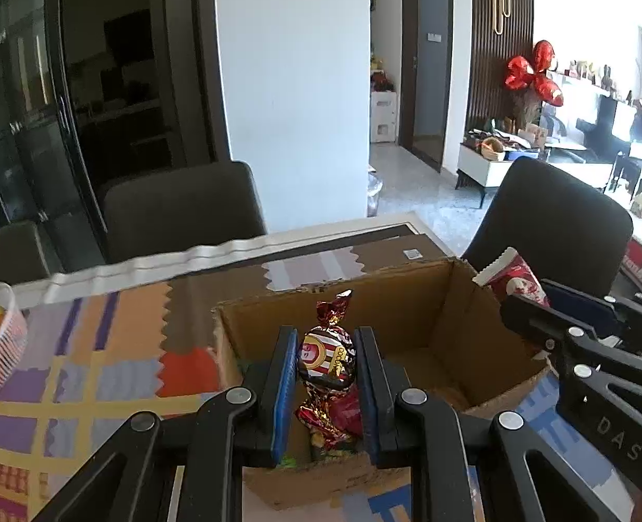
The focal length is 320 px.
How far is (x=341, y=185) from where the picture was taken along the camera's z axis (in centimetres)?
142.5

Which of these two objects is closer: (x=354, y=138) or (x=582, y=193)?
(x=582, y=193)

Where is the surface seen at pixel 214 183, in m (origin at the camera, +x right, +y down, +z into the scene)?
(-0.232, -0.167, 0.657)

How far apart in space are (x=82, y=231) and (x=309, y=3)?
1.509 metres

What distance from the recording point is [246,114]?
113.1cm

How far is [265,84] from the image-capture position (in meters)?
1.078

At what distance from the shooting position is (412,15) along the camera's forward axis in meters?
2.504

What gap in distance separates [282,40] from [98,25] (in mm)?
2735

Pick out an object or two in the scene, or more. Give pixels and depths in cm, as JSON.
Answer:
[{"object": "twist-wrapped candy", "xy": [327, 360], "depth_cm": 11.0}]

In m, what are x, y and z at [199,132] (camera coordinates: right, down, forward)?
(-0.536, -0.561, 1.260)

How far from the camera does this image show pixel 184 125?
50.11 inches

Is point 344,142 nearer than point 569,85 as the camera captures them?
Yes

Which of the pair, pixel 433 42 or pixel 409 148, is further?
pixel 409 148

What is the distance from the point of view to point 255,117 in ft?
3.761

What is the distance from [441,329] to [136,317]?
0.438 metres

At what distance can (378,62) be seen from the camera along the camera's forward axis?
10.645 ft

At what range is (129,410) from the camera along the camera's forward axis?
313mm

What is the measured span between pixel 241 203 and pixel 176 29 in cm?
98.7
